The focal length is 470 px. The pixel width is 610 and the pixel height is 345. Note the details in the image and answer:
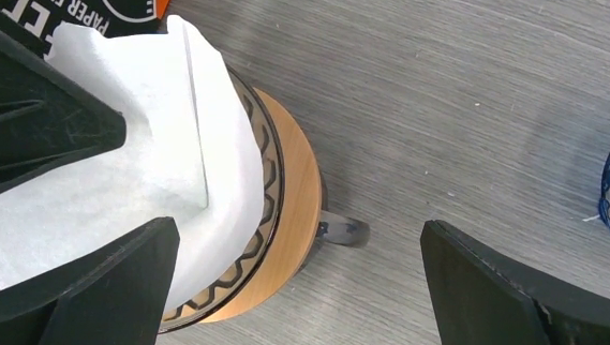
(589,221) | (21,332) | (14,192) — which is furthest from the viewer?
(589,221)

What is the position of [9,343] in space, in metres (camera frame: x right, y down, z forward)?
(-0.043, 0.025, 0.066)

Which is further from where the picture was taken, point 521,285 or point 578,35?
point 578,35

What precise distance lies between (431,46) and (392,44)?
0.027 meters

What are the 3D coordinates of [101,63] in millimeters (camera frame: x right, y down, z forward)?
(-68, -36, 155)

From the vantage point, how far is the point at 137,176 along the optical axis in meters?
0.162

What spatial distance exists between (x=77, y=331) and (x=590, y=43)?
0.343m

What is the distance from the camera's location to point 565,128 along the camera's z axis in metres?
0.303

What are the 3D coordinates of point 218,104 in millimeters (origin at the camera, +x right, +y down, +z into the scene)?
(-27, -21, 146)

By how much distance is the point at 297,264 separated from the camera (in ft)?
0.695

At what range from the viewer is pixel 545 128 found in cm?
30.5

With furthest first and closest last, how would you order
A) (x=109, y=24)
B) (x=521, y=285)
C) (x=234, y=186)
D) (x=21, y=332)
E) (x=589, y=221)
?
(x=109, y=24) > (x=589, y=221) > (x=234, y=186) > (x=521, y=285) > (x=21, y=332)

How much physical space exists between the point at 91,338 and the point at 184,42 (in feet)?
0.314

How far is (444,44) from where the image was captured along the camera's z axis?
32.4cm

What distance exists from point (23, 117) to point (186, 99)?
51 millimetres

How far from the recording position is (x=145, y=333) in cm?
12.3

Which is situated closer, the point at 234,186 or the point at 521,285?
the point at 521,285

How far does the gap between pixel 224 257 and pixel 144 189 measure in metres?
0.041

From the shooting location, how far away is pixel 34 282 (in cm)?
9.3

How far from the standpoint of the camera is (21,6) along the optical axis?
0.812ft

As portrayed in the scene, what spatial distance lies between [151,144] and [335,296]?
0.626 ft

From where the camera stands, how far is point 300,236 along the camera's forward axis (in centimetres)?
21.4

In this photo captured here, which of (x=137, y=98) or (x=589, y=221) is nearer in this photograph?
(x=137, y=98)
